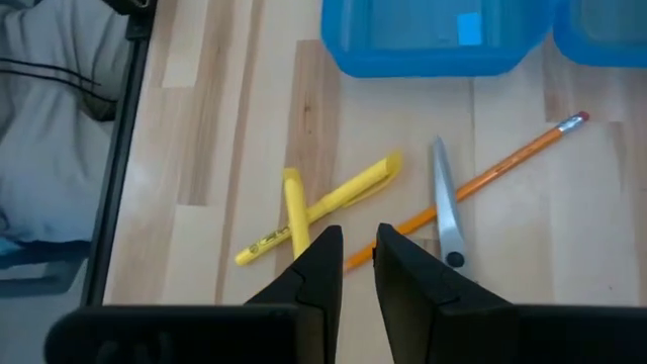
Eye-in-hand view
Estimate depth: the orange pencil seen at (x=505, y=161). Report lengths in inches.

around 8.2 inches

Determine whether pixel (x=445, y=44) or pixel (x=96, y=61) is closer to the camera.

pixel (x=445, y=44)

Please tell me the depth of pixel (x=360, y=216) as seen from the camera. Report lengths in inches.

around 8.9 inches

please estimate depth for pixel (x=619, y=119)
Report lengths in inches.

around 8.0 inches

